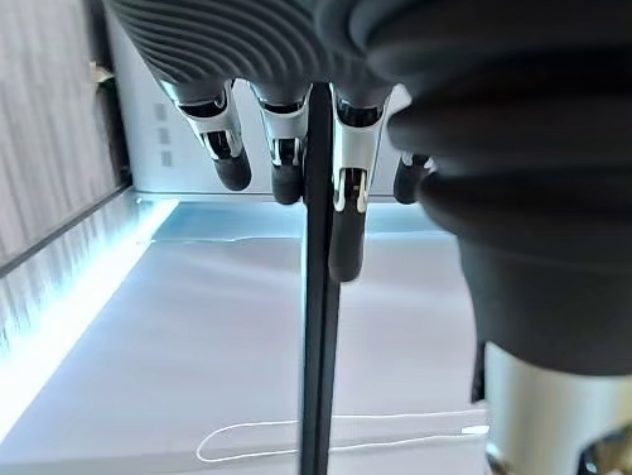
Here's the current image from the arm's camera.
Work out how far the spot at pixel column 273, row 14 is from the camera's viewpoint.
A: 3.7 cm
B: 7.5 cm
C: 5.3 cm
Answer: B
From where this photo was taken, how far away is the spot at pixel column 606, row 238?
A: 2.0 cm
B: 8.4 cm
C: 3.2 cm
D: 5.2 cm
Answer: D
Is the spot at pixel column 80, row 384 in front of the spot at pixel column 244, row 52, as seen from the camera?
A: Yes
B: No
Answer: B
